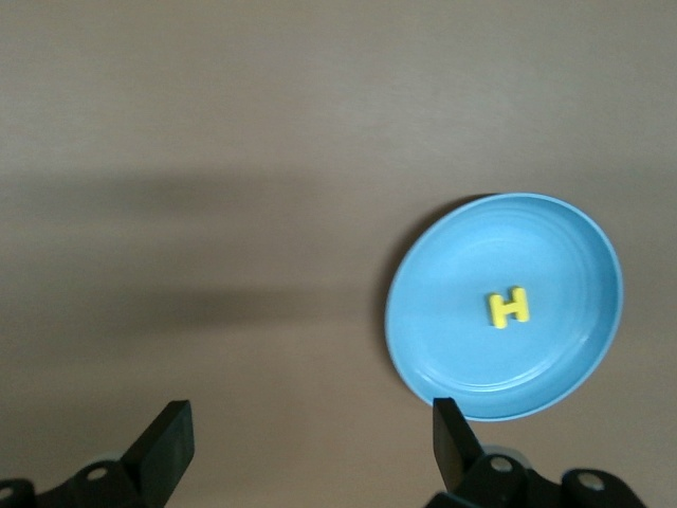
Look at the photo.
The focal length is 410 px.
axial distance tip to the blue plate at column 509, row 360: 8 in.
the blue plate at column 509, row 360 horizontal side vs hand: Right.
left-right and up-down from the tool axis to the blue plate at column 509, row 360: 6 in to the right; 2 in down.
